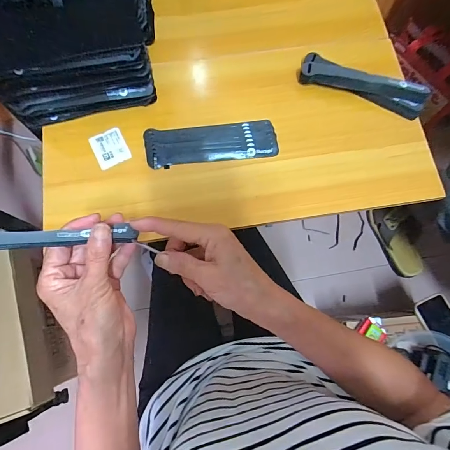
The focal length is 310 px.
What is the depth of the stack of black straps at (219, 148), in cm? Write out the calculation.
Edges: (144, 149), (277, 139)
True size ≈ 20.5 cm
Size in pixels = √((277 − 144)² + (149 − 139)²) = 133 px
Distance = focal length × true size ÷ size in pixels = 310 × 20.5 ÷ 133 = 47.8 cm
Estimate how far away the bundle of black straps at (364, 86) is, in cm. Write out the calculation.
Edges: (301, 64), (426, 105)
True size ≈ 20.6 cm
Size in pixels = √((426 − 301)² + (105 − 64)²) = 132 px
Distance = focal length × true size ÷ size in pixels = 310 × 20.6 ÷ 132 = 48.4 cm
